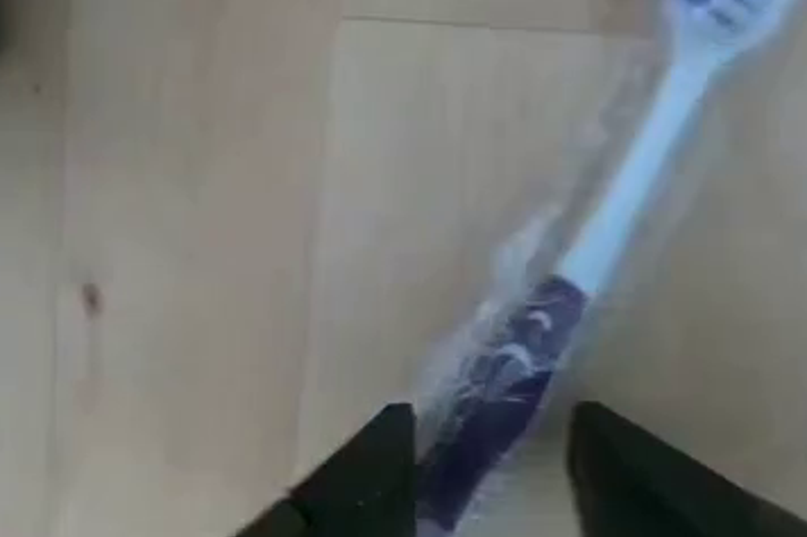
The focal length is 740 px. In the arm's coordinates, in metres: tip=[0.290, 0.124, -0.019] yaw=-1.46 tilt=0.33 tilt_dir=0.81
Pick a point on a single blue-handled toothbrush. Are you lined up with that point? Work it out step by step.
Single blue-handled toothbrush: at (599, 248)
Where the gripper would land: (490, 427)
Offset right in the picture ≈ 0.015 m
Offset up in the picture ≈ 0.027 m
Picture right, in the arm's axes = (cos(yaw), sin(yaw)) = (cos(-1.46), sin(-1.46)) = (0.111, -0.994)
Picture up, in the arm's axes = (-sin(yaw), cos(yaw)) = (0.994, 0.111)
Move = offset right × picture right + offset up × picture up = 0.015 × (0.111, -0.994) + 0.027 × (0.994, 0.111) = (0.029, -0.012) m
New position = tip + move = (0.290, 0.124) + (0.029, -0.012) = (0.319, 0.112) m
Length of the move = √(0.029² + (-0.012)²) = 0.031 m
Lined up (within 0.02 m)? 0.031 ≥ 0.02, so no
